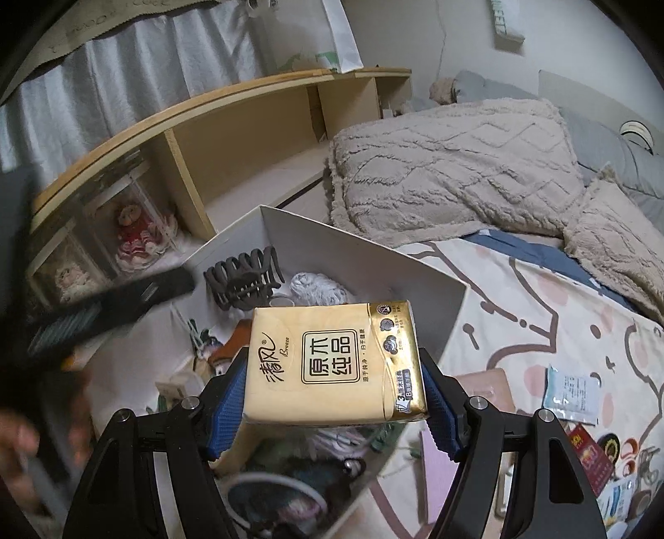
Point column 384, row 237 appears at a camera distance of 41.3 centimeters.
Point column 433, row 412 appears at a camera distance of 7.9 centimeters.
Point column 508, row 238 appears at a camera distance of 39.6 centimeters.
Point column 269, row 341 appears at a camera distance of 10.1 centimeters.
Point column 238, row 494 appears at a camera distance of 13.3 centimeters.
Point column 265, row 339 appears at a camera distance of 10.1 centimeters.
